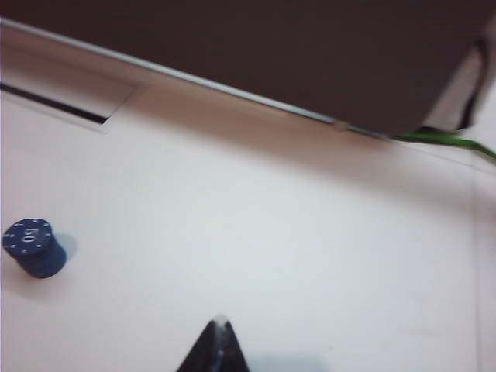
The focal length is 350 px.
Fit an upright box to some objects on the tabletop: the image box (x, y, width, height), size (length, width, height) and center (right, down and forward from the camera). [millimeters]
- blue cylindrical weight: [2, 219, 64, 59]; [44, 39, 53]; [-209, 66, 357] mm

